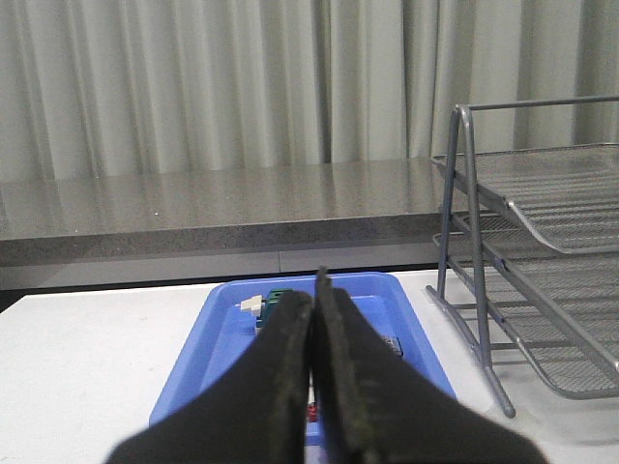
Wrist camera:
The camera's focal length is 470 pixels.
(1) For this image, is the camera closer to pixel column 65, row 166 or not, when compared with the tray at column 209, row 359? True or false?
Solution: False.
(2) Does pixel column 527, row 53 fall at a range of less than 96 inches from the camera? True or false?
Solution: True.
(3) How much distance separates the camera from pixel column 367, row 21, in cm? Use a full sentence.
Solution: Pixel column 367, row 21 sits 120.5 centimetres from the camera.
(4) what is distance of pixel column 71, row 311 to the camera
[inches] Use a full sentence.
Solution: Pixel column 71, row 311 sits 27.5 inches from the camera.
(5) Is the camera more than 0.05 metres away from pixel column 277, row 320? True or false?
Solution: True.
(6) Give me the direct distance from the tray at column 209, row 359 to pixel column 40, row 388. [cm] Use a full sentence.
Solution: The tray at column 209, row 359 and pixel column 40, row 388 are 18.1 centimetres apart.
